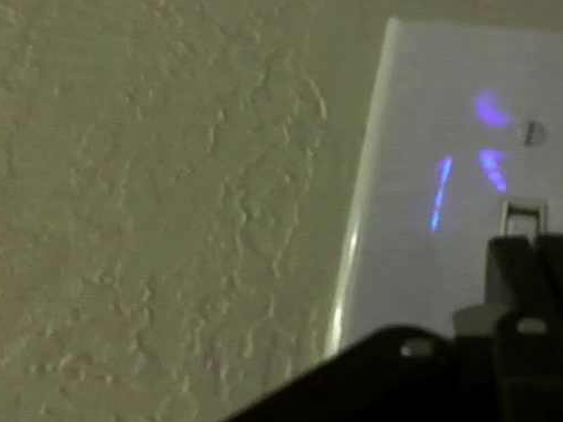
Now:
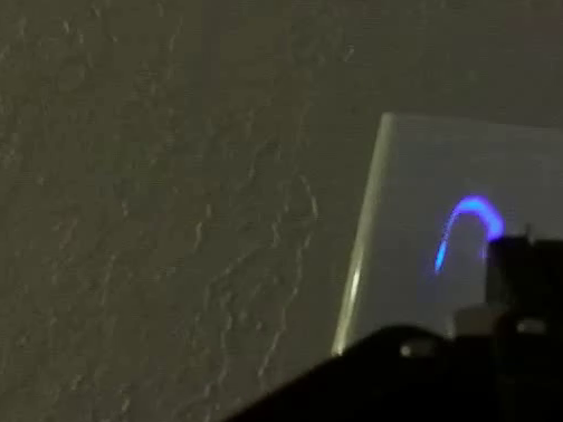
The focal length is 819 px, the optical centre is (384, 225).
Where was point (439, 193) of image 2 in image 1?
[447, 94]
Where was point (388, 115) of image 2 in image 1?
[393, 20]
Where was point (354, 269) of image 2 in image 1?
[363, 167]
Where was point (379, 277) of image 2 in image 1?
[387, 174]
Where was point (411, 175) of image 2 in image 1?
[417, 78]
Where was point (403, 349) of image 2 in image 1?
on the gripper
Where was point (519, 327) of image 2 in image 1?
on the gripper
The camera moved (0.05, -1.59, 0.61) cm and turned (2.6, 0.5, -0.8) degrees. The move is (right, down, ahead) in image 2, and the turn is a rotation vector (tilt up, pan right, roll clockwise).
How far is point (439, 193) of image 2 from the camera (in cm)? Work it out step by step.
Match in image 1: (447, 94)
Lens distortion: small
Without the rotation = (447, 94) rotated by (-2.6, -0.5, 0.8) degrees = (441, 133)
Parallax in y = 133 - 193 = -60 px
Pixels from centre = 133 - 225 = -92 px
Depth = (focal length * move down - pixels from centre * move ahead) / parallax = (819 * (-1.59) - (-92) * 0.61) / (-60) = (-1302.21 - (-56.12)) / (-60) = -1246.09 / (-60) = 20.8 cm
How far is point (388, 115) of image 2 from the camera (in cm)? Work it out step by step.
Match in image 1: (393, 20)
Lens distortion: small
Without the rotation = (393, 20) rotated by (-2.6, -0.5, 0.8) degrees = (388, 59)
Parallax in y = 59 - 115 = -56 px
Pixels from centre = 59 - 225 = -166 px
Depth = (focal length * move down - pixels from centre * move ahead) / parallax = (819 * (-1.59) - (-166) * 0.61) / (-56) = (-1302.21 - (-101.26)) / (-56) = -1200.95 / (-56) = 21.4 cm
